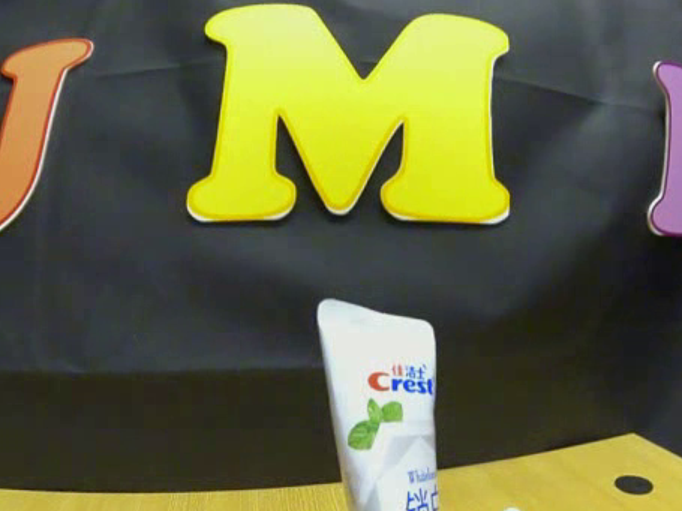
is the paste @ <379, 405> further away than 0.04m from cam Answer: Yes
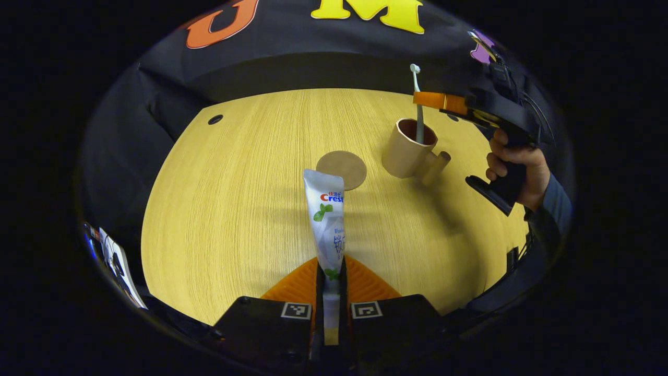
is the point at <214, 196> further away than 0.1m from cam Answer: Yes
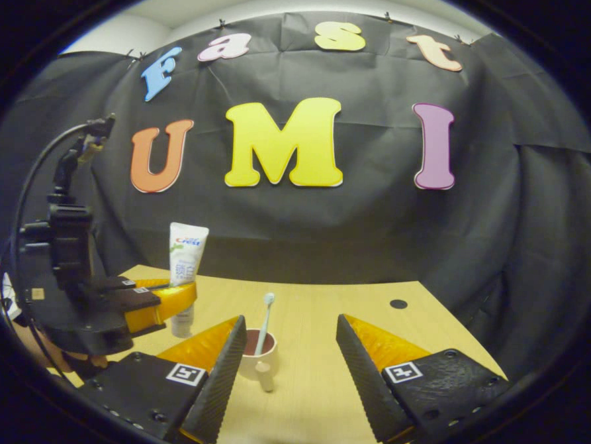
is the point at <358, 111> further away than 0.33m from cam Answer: Yes
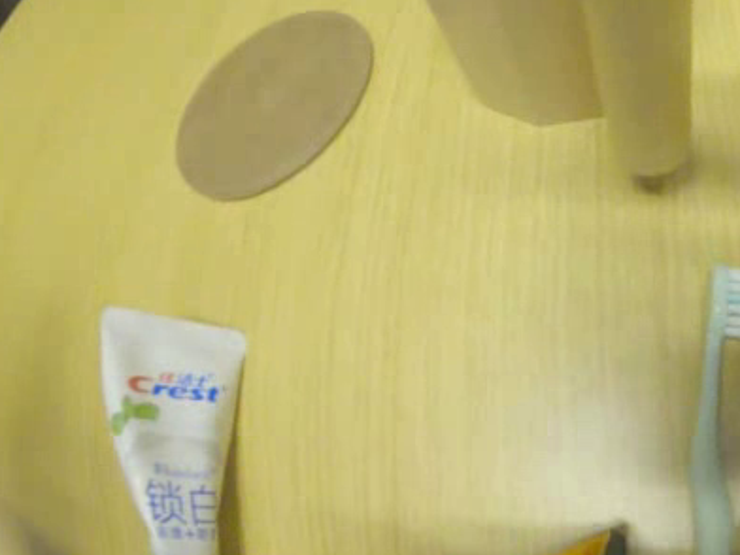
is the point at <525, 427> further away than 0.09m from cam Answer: Yes
